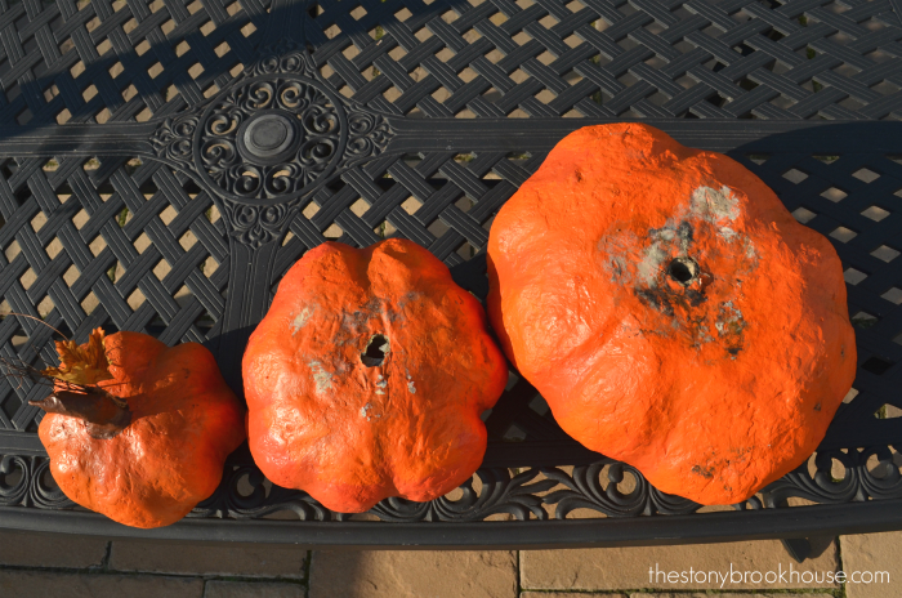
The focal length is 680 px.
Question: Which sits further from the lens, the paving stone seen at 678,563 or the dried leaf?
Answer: the paving stone

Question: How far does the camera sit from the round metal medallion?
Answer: roughly 72.4 centimeters

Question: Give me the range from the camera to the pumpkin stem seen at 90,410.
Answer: roughly 52.0 centimeters

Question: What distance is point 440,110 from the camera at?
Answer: roughly 73.6 centimeters

